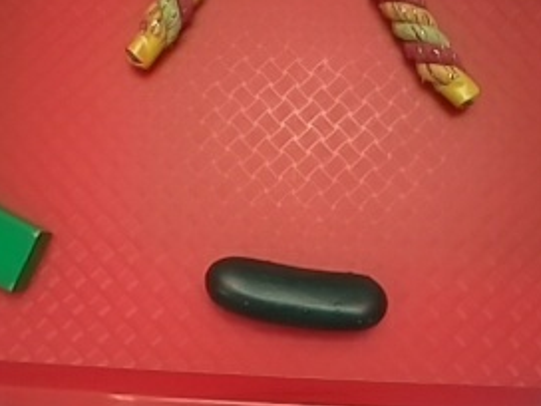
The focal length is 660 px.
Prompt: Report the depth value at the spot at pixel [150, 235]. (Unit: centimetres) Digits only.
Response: 28.4

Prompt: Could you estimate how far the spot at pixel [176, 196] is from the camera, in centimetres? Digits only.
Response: 28.6

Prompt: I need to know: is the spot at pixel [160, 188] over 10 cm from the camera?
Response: yes

